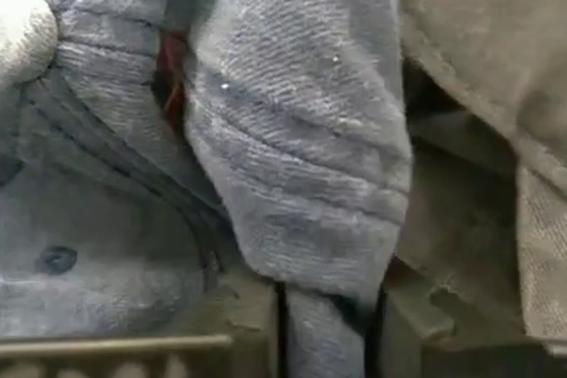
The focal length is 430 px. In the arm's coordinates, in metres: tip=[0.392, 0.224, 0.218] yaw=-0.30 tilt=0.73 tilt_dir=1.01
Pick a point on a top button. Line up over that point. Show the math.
Top button: pixel (15, 24)
Spot straight below the gripper: (321, 249)
Offset right in the image ≈ -0.077 m
Offset up in the image ≈ 0.049 m
Image right, in the arm's axes = (cos(yaw), sin(yaw)) = (cos(-0.30), sin(-0.30)) = (0.955, -0.296)
Image up, in the arm's axes = (-sin(yaw), cos(yaw)) = (0.296, 0.955)
Move = offset right × image right + offset up × image up = -0.077 × (0.955, -0.296) + 0.049 × (0.296, 0.955) = (-0.059, 0.070) m
Target = tip + move = (0.392, 0.224) + (-0.059, 0.070) = (0.333, 0.294) m
Length of the move = √((-0.059)² + 0.070²) = 0.092 m
Already lined up (within 0.02 m)? 0.092 ≥ 0.02, so no
